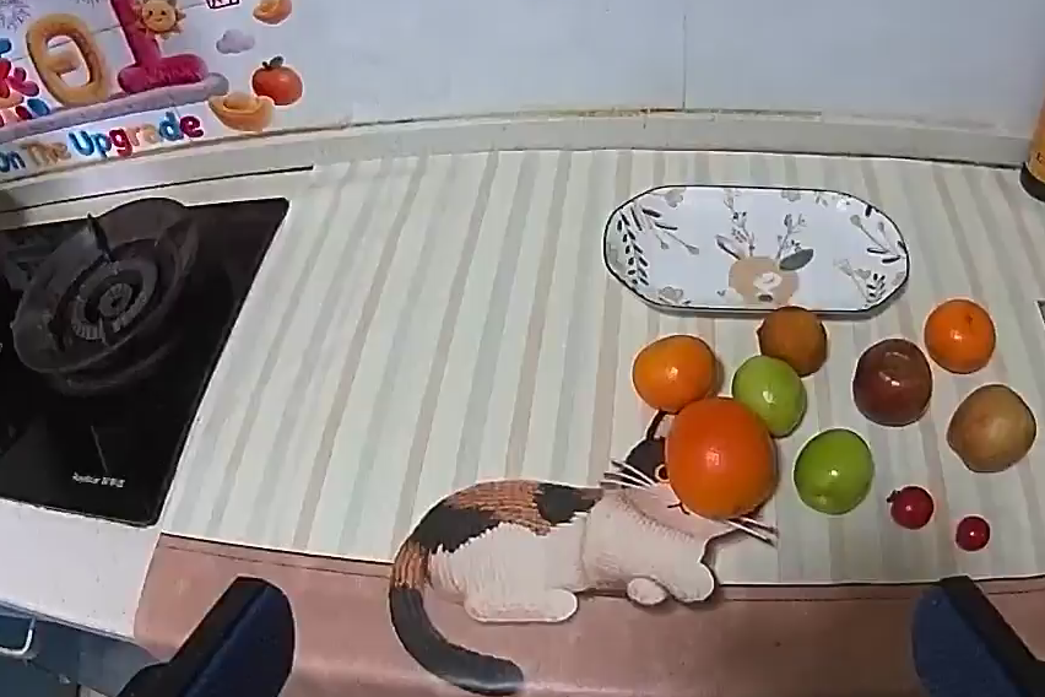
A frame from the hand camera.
Which side should I shove the oval patterned plate at column 754, row 249 from, left or right, so it slides out of the frame across the closer side edge?
Options: right | left
=> left
Scanning this image right to left, as in Arabic, would you reach the dark red apple before or after the centre?
Options: before | after
=> before
Suppose the oval patterned plate at column 754, row 249 exactly fills one box and the brown pear exactly fills another. Which box holds the brown pear, the smaller box or the bigger box?
Options: the bigger box | the smaller box
=> the smaller box
Turning the image 90 degrees clockwise, in which half would the dark red apple land, bottom or top?
Options: bottom | top
=> bottom
Taking max over x of the image's centre point and the brown pear, which would be picked, the centre or the object?
Options: the centre | the object
=> the object
